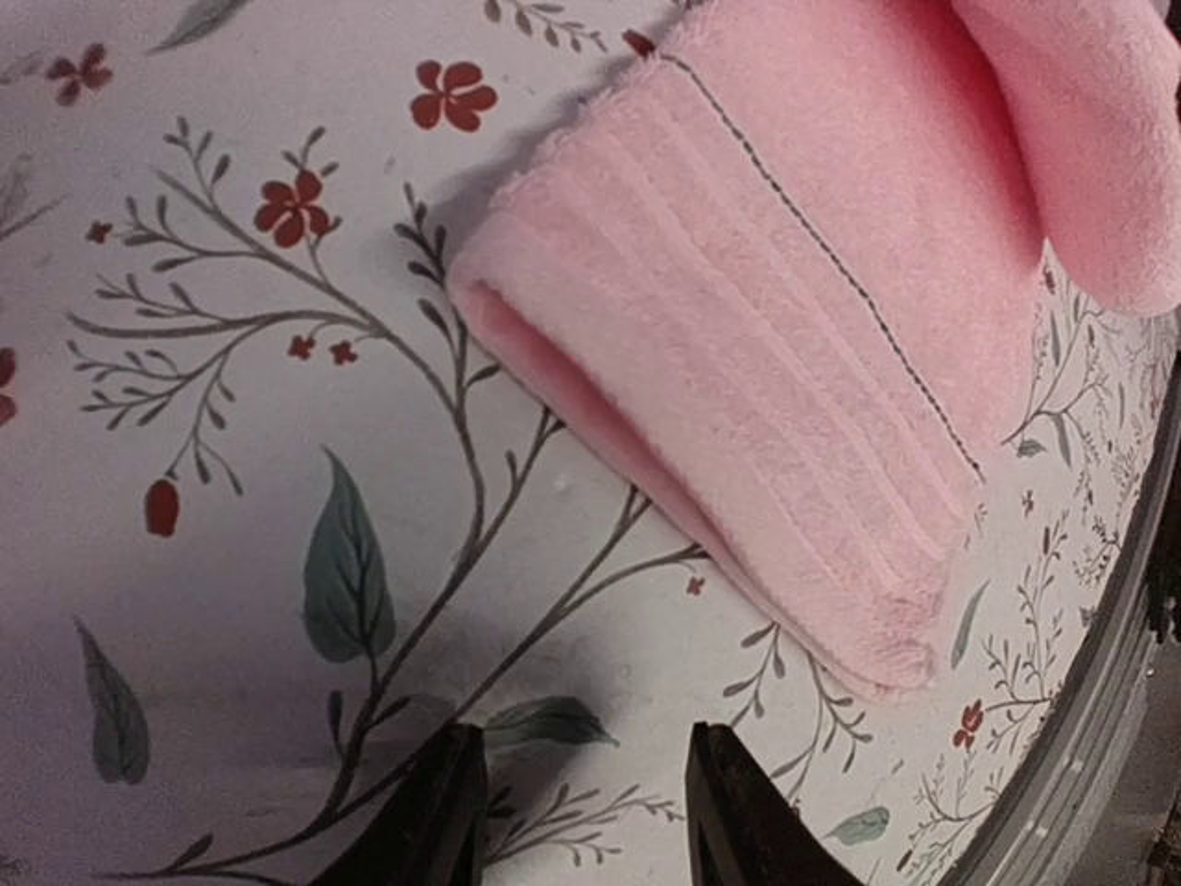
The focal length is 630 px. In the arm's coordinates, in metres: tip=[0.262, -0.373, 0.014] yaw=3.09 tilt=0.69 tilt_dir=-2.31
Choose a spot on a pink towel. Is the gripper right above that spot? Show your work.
Pink towel: at (761, 277)
Where the gripper would land: (558, 730)
Error right in the picture ~ 0.043 m
Error up in the picture ~ 0.086 m
Picture right, in the arm's axes = (cos(yaw), sin(yaw)) = (cos(3.09), sin(3.09)) = (-0.999, 0.052)
Picture up, in the arm's axes = (-sin(yaw), cos(yaw)) = (-0.052, -0.999)
Move = error right * picture right + error up * picture up = 0.043 * (-0.999, 0.052) + 0.086 * (-0.052, -0.999) = (-0.047, -0.084) m
Goal = tip + move = (0.262, -0.373) + (-0.047, -0.084) = (0.215, -0.457) m
Distance to move = sqrt((-0.047)**2 + (-0.084)**2) = 0.096 m
Lined up (within 0.02 m)? 0.096 >= 0.02, so no
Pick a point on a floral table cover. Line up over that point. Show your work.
Floral table cover: at (301, 536)
Where the gripper would land: (558, 730)
Error right in the picture ~ -0.042 m
Error up in the picture ~ 0.036 m
Picture right, in the arm's axes = (cos(yaw), sin(yaw)) = (cos(3.09), sin(3.09)) = (-0.999, 0.052)
Picture up, in the arm's axes = (-sin(yaw), cos(yaw)) = (-0.052, -0.999)
Move = error right * picture right + error up * picture up = -0.042 * (-0.999, 0.052) + 0.036 * (-0.052, -0.999) = (0.040, -0.038) m
Goal = tip + move = (0.262, -0.373) + (0.040, -0.038) = (0.302, -0.411) m
Distance to move = sqrt(0.040**2 + (-0.038)**2) = 0.055 m
Lined up before the move (within 0.02 m)? 0.055 >= 0.02, so no
